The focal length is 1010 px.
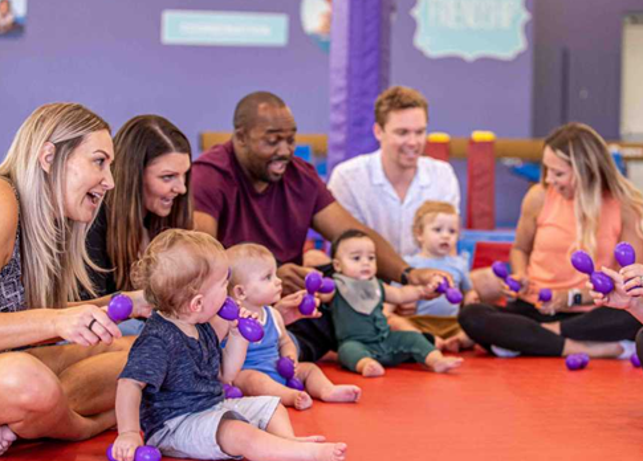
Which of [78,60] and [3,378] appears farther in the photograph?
[78,60]

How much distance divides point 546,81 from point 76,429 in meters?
7.87

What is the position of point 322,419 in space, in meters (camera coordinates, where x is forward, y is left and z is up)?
(2.96, 0.00, -0.55)

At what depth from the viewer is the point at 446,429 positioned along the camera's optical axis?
2.82 meters

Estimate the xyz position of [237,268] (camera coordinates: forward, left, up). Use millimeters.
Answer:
(3073, 254, -115)

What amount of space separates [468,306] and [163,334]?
2.00 meters

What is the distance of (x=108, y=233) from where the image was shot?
3.06 metres

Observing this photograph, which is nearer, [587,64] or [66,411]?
[66,411]

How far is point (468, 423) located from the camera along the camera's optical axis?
9.52ft

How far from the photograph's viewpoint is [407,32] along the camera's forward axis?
358 inches

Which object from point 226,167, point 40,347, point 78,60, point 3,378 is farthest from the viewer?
point 78,60

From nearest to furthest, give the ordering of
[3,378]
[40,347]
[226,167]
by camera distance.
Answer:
1. [3,378]
2. [40,347]
3. [226,167]

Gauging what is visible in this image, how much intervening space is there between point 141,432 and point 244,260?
0.73 metres

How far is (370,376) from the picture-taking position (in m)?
3.67

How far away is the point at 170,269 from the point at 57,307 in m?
0.36

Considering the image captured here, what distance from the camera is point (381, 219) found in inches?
179

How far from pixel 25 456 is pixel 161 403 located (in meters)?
0.35

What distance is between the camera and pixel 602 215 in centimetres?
420

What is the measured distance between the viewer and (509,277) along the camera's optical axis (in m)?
4.20

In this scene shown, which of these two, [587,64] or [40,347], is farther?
[587,64]

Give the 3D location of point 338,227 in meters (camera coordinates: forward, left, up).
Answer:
(4.13, -0.07, 0.01)

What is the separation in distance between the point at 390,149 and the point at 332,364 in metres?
1.07

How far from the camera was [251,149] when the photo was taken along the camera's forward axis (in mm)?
3854
